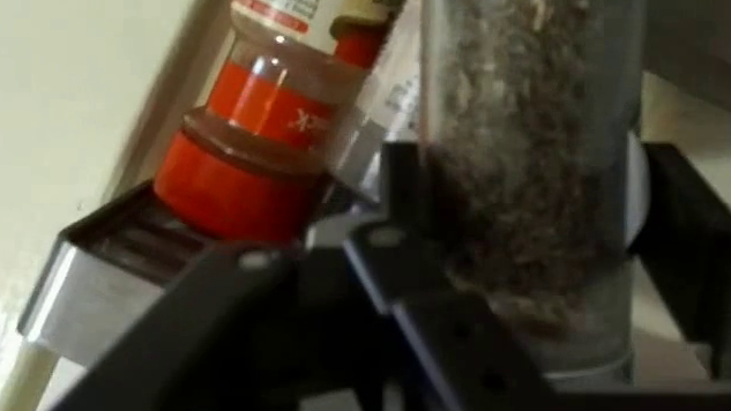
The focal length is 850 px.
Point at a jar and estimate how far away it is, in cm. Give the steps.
Position in the image: (535, 10)
Opposite edges: (422, 156), (627, 165)
Span in the image = √((627 − 422)² + (165 − 156)²) = 205 px
True span ≈ 3.7 cm
Distance from the camera = focal length × true span ÷ span in the image = 850 × 3.7 ÷ 205 = 15.3 cm
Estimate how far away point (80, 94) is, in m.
0.256
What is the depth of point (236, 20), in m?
0.231
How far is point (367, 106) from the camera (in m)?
0.212
